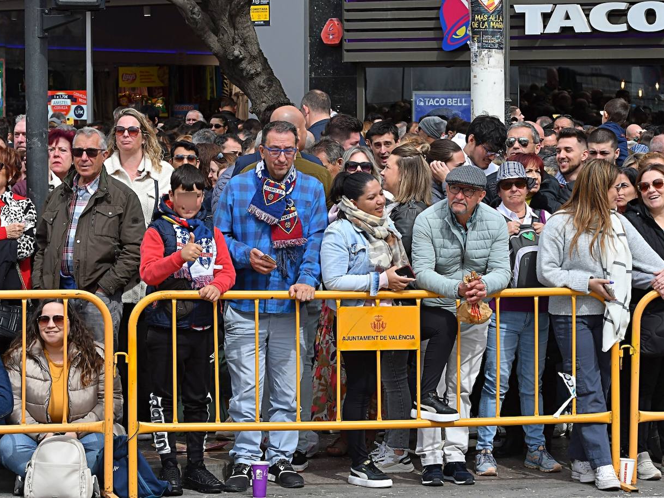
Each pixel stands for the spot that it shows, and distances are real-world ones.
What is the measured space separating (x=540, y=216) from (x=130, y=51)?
3000 cm

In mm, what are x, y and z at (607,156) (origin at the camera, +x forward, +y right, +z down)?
(18152, 2312, -773)

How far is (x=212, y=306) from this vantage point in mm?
13676

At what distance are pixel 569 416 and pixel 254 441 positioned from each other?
201 cm

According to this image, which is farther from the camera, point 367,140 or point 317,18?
point 317,18

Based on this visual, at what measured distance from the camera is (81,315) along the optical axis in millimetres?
14196

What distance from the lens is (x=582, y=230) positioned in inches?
541

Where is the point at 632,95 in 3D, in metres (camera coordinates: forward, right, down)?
(35.15, 4.87, -2.49)

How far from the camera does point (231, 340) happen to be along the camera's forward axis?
45.1 ft

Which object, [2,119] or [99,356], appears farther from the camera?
[2,119]

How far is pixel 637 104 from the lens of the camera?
3515 cm

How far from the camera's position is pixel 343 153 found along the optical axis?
16938 millimetres

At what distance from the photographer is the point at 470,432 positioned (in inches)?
638

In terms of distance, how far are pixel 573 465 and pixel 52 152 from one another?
4.59 metres

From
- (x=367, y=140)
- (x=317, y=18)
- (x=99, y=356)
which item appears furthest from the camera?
(x=317, y=18)

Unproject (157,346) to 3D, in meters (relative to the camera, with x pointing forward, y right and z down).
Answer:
(13.67, -1.10, 0.62)

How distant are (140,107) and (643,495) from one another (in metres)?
27.7

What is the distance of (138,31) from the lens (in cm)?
4420

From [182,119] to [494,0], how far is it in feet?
52.3

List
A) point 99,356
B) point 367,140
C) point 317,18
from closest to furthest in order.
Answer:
point 99,356
point 367,140
point 317,18

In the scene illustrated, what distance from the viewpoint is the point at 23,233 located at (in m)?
15.3

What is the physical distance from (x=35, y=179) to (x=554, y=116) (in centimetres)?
2130

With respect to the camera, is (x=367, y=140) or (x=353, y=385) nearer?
(x=353, y=385)
